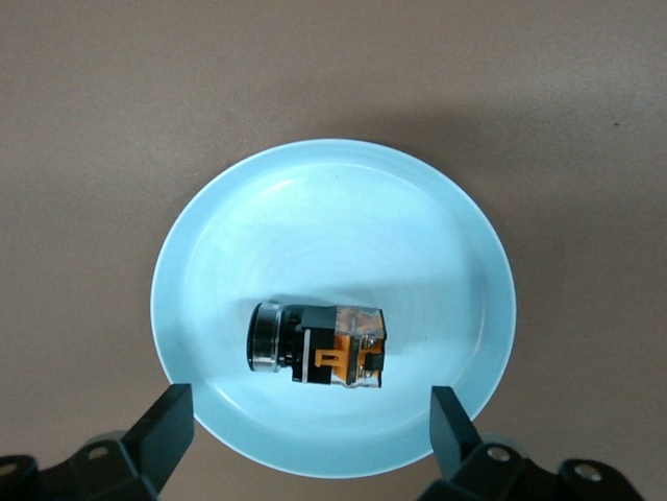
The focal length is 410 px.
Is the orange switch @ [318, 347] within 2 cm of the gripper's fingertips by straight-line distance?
no
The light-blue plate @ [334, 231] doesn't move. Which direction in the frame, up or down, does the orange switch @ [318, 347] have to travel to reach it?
up
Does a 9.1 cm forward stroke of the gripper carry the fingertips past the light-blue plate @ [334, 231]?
yes
